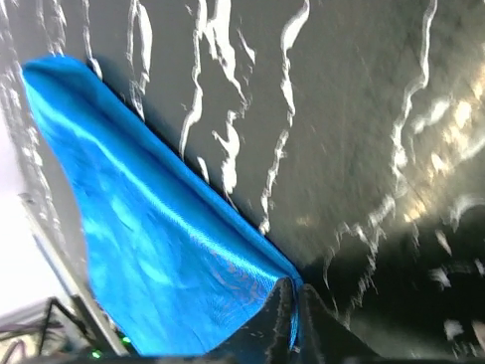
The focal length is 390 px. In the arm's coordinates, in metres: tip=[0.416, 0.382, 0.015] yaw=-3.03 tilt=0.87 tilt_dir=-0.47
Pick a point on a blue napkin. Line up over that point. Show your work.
Blue napkin: pixel (182, 271)
Spot straight below the gripper: (303, 284)
Offset right in the image ≈ -0.087 m
Offset up in the image ≈ -0.026 m, ignoring height (the point only appears above the landing spot because of the viewpoint)
Image right, in the arm's axes = (cos(yaw), sin(yaw)) = (cos(-3.03), sin(-3.03)) = (-0.994, -0.111)
Image up, in the arm's axes = (-sin(yaw), cos(yaw)) = (0.111, -0.994)
Move = offset right × image right + offset up × image up = -0.087 × (-0.994, -0.111) + (-0.026) × (0.111, -0.994) = (0.084, 0.036) m
New position = tip + move = (0.416, 0.382) + (0.084, 0.036) = (0.500, 0.418) m
Length of the move = √(0.084² + 0.036²) = 0.091 m
Lined up before the move (within 0.02 m)? 0.091 ≥ 0.02, so no
